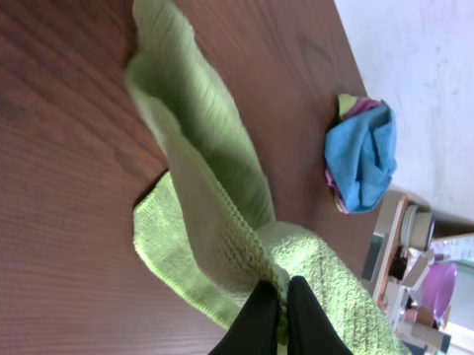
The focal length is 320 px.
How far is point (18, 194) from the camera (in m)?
0.186
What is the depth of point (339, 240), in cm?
70.3
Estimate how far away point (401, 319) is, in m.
1.567
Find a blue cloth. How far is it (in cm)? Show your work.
Location: (359, 153)
Opposite edges: (351, 119), (383, 193)
Span in pixels = √((383 − 351)² + (193 − 119)²) = 81 px
Real span ≈ 14.1 cm
Distance = focal length × real span / span in pixels = 320 × 14.1 / 81 = 55.7 cm
